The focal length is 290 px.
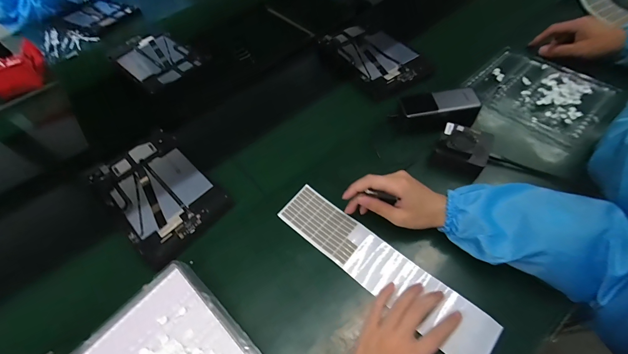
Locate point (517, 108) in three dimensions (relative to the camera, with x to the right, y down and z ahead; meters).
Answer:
(0.368, -0.124, 0.528)

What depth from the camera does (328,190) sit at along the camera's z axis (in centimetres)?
47.3

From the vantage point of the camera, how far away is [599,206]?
0.347 metres

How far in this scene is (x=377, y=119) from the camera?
53.2 centimetres

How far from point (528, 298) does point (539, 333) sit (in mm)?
39

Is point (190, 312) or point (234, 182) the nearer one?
point (190, 312)

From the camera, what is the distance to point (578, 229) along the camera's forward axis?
0.336m

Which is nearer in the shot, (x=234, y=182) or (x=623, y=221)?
(x=623, y=221)

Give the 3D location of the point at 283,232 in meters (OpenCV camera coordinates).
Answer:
(-0.047, 0.085, 0.448)

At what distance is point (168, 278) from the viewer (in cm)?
38.6

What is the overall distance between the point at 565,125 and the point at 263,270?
1.828 ft

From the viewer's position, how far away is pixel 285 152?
54.8 cm

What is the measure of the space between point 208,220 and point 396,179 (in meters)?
0.289

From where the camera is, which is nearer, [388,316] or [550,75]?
[388,316]

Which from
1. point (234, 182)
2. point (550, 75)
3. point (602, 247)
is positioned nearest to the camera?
point (602, 247)

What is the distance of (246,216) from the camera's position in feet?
1.520

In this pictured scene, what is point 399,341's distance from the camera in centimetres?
30.3

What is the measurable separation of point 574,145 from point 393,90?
1.010 ft

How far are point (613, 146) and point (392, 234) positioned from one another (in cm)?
32.1

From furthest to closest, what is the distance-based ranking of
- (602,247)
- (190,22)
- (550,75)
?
(190,22)
(550,75)
(602,247)

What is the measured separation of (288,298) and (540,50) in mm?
701

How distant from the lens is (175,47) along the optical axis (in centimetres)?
70.8

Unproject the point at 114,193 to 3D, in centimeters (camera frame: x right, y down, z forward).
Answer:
(-34.2, 2.8, 50.1)
